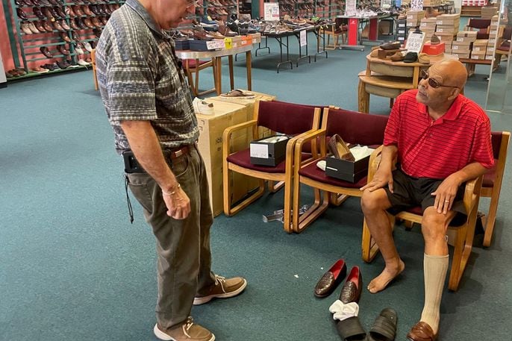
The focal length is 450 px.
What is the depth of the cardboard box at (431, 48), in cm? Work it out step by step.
Endpoints: (421, 50), (445, 48)
Physical span: about 27.9 cm
Span in the image = sqrt((445 - 421)^2 + (50 - 48)^2) = 24 px
Depth = focal length * physical span / span in the image = 450 * 27.9 / 24 = 523.1 cm
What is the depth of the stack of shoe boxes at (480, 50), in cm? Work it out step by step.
Endpoints: (479, 39), (479, 59)
Physical span: about 32.3 cm
Span in the image = 59 - 39 = 20 px
Depth = focal length * physical span / span in the image = 450 * 32.3 / 20 = 726.7 cm
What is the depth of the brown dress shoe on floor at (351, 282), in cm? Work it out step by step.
Endpoints: (357, 266), (345, 303)
Physical span: about 21.0 cm
Span in the image = sqrt((357 - 345)^2 + (303 - 266)^2) = 39 px
Depth = focal length * physical span / span in the image = 450 * 21.0 / 39 = 242.3 cm
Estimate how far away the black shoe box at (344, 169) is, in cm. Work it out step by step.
Endpoints: (325, 169), (368, 169)
Physical span: about 26.4 cm
Span in the image = 368 - 325 = 43 px
Depth = focal length * physical span / span in the image = 450 * 26.4 / 43 = 276.3 cm
